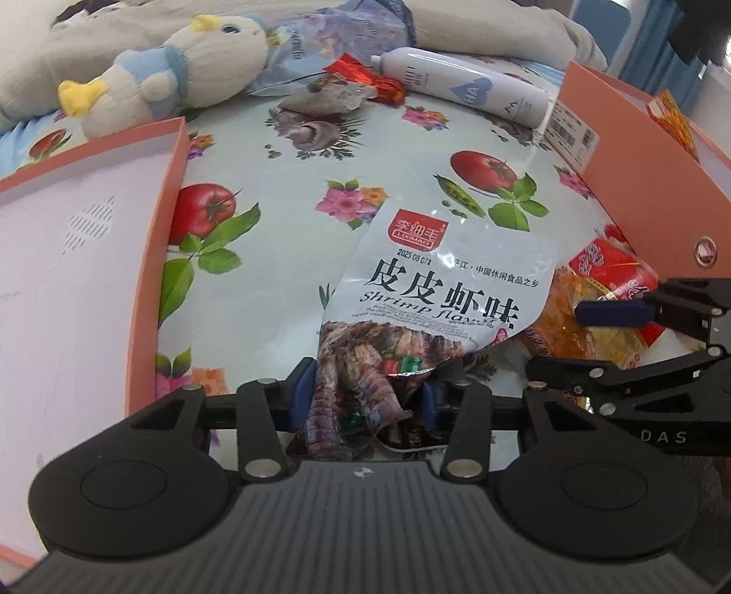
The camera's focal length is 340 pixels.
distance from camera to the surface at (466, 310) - 16.1 centimetres
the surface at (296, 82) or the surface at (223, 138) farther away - the surface at (296, 82)
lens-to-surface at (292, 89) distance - 34.4 centimetres
